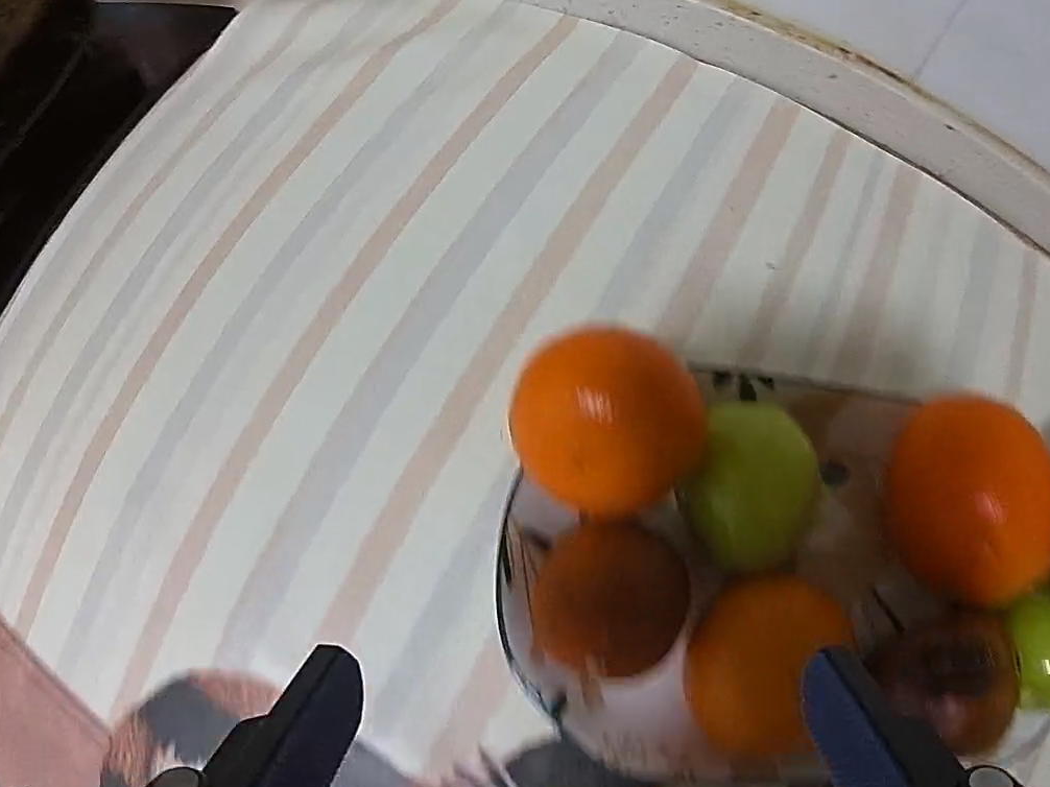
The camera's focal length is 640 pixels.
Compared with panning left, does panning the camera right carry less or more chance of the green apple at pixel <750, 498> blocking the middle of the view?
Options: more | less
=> more
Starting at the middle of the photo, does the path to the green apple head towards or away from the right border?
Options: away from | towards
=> towards
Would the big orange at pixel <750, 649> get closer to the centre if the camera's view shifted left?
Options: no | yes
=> no
